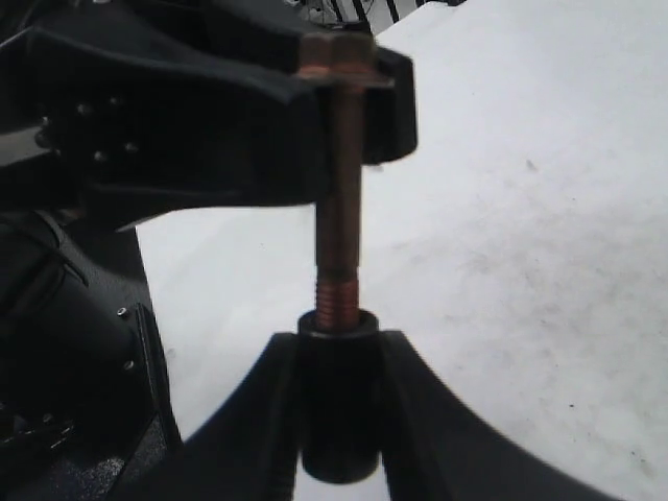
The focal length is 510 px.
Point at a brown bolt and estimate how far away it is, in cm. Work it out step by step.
Pixel: (337, 60)
Opposite edges: (340, 34), (359, 318)
Size in the image = sqrt((359 - 340)**2 + (318 - 34)**2) = 285 px
Physical size ~ 5.8 cm
Depth = focal length * physical size / size in the image = 510 * 5.8 / 285 = 10.4 cm
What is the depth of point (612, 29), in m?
0.513
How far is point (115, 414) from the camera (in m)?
0.376
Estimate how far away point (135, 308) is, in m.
0.462
